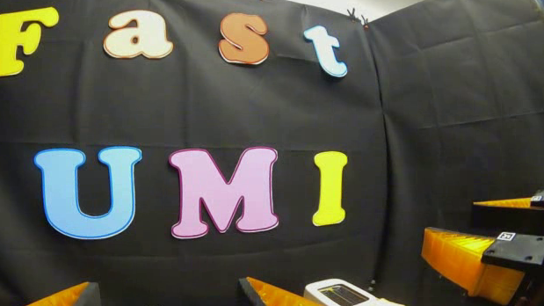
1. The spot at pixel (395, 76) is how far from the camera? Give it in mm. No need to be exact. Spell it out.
One thousand one hundred ninety-one millimetres.
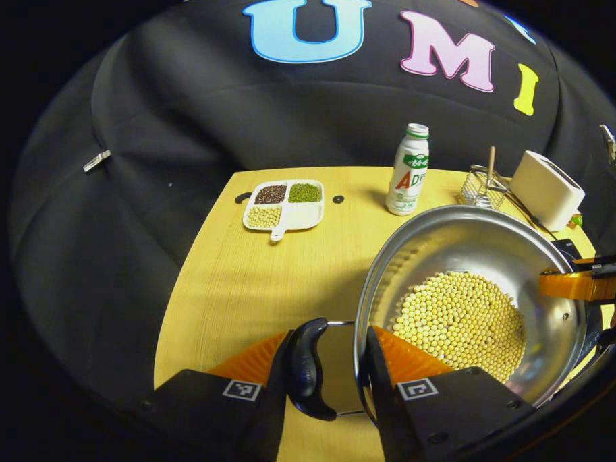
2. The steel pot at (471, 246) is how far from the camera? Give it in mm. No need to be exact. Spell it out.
One hundred ninety-eight millimetres.
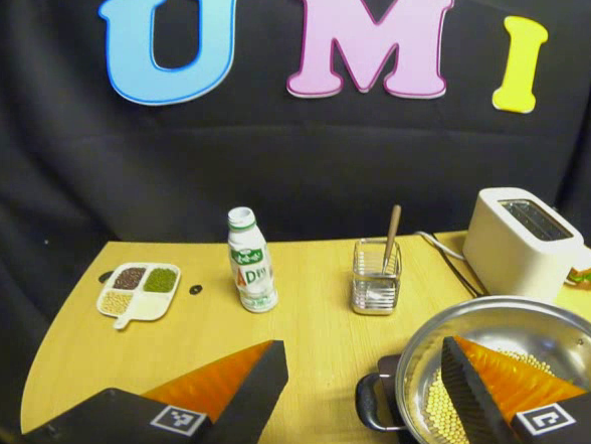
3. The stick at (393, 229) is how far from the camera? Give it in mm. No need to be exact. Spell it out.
Five hundred nine millimetres.
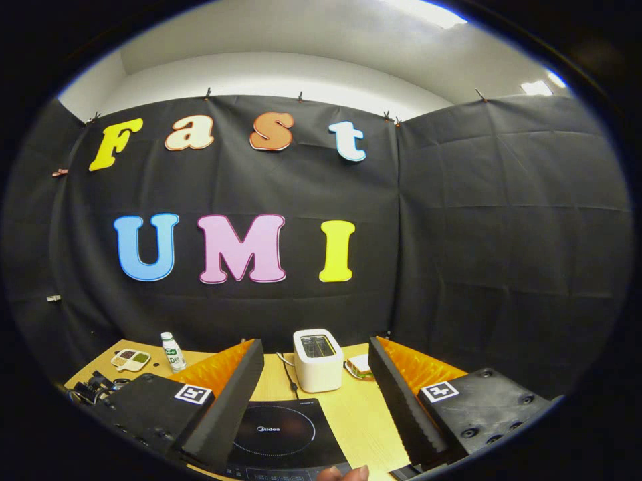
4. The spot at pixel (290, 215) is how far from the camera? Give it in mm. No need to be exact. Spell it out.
One thousand twenty millimetres.
